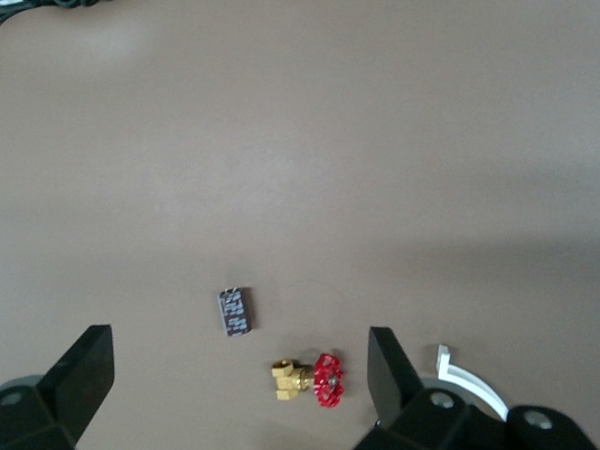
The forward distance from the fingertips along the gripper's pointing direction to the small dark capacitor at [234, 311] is 297 millimeters.
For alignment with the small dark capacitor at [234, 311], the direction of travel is left.
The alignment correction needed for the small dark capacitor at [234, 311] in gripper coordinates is 26 millimeters to the left and 100 millimeters down.
